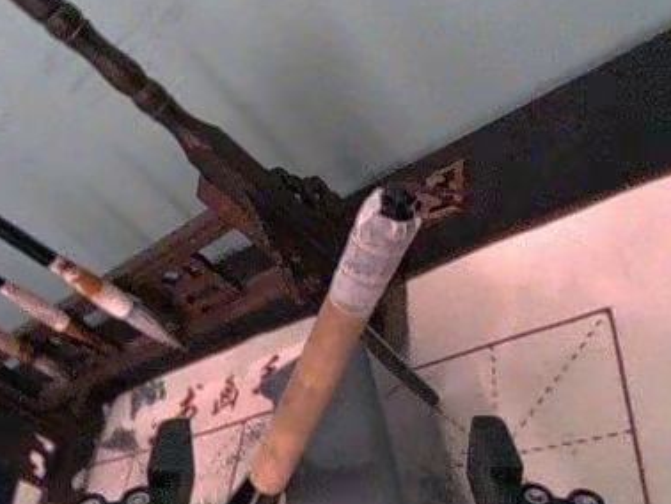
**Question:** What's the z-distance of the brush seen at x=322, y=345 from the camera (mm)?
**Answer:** 195

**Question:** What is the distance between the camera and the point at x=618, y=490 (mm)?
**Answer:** 233

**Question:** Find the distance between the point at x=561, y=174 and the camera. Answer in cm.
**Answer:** 33.0

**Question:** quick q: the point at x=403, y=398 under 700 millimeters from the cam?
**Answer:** Yep.

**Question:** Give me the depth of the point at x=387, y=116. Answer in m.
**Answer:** 0.402

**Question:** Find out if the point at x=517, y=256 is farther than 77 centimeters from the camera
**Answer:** Nope.

